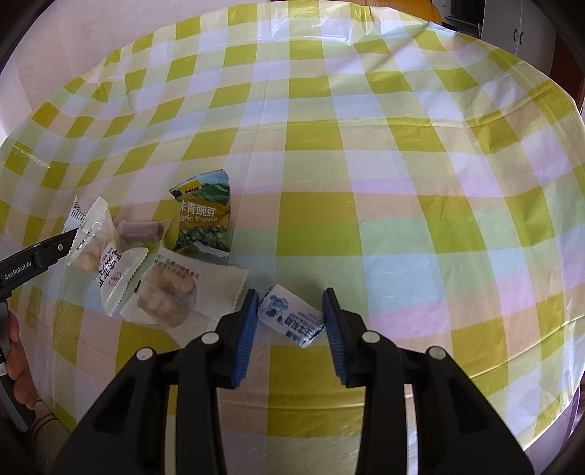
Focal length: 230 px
Find the distance between the purple bar located at column 140, row 230 and the camera. Answer in a sentence.

The camera is separated from the purple bar located at column 140, row 230 by 151 mm.

How far from the camera would you say the green pea packet located at column 202, row 215 is? Answer in a sentence.

Seen from the camera, the green pea packet located at column 202, row 215 lies at a depth of 138 mm.

From where this photo was taken, how far away is the small white-and-blue packet located at column 290, row 316? Answer in a sentence.

The small white-and-blue packet located at column 290, row 316 sits 110 mm from the camera.

Please report the distance between the lens and the surface at column 125, row 136. Answer in a sentence.

From the lens, the surface at column 125, row 136 is about 265 mm away.

Compute the depth of the surface at column 298, row 198 in camera coordinates. Answer in a sentence.

In this image, the depth of the surface at column 298, row 198 is roughly 170 mm.

Which is closer: the surface at column 260, row 346, the surface at column 341, row 245? Answer in a sentence.

Looking at the surface at column 260, row 346 and the surface at column 341, row 245, the camera sits closer to the surface at column 260, row 346.

i need the depth for the surface at column 384, row 303
Answer in a sentence.

The z-distance from the camera to the surface at column 384, row 303 is 124 mm.

